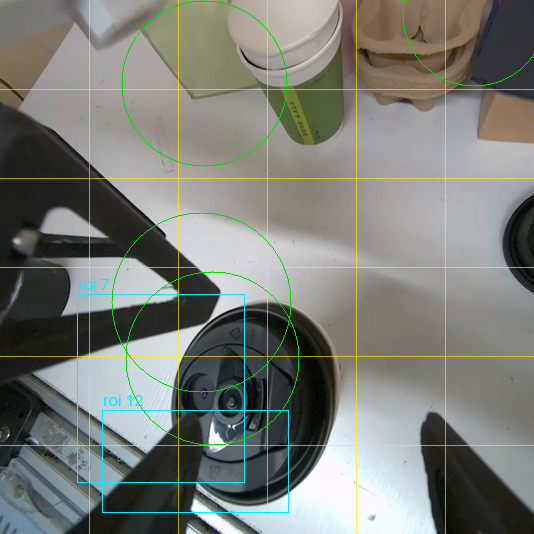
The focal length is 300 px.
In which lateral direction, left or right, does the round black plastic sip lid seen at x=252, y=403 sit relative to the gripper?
left
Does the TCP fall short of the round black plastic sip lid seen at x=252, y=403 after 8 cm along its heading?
No
